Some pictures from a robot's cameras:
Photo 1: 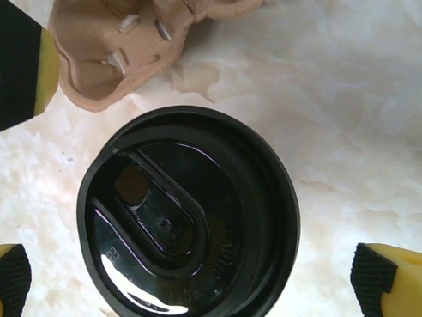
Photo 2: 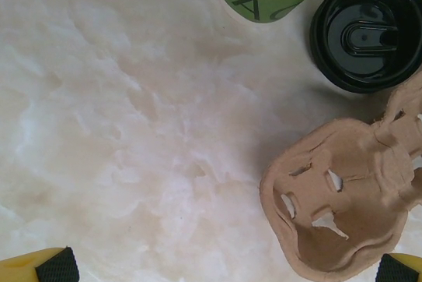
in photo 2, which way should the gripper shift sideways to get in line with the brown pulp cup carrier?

right

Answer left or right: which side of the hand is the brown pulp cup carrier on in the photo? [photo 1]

left

